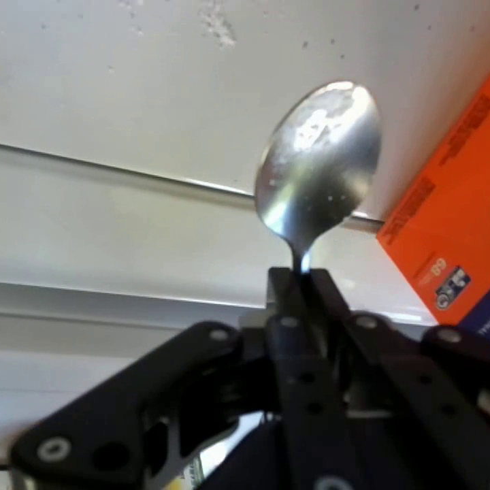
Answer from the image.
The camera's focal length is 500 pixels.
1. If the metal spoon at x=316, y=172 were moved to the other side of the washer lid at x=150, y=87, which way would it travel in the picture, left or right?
left
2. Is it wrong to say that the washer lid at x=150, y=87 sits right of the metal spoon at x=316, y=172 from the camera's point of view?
yes
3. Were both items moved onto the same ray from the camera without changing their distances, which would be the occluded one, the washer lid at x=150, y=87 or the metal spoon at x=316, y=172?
the washer lid
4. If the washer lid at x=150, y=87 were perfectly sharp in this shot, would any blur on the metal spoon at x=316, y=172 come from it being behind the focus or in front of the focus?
in front of the focus
